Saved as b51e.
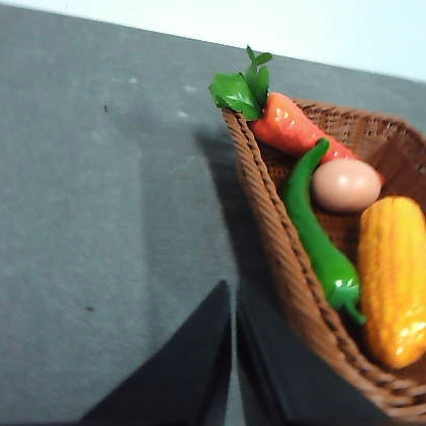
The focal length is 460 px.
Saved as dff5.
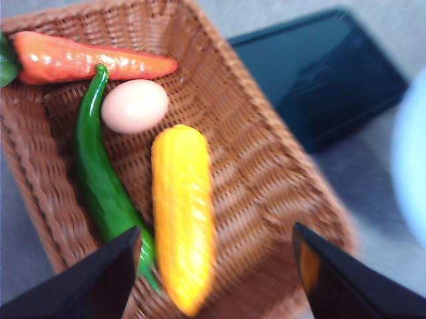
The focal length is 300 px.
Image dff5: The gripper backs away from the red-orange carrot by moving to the right.
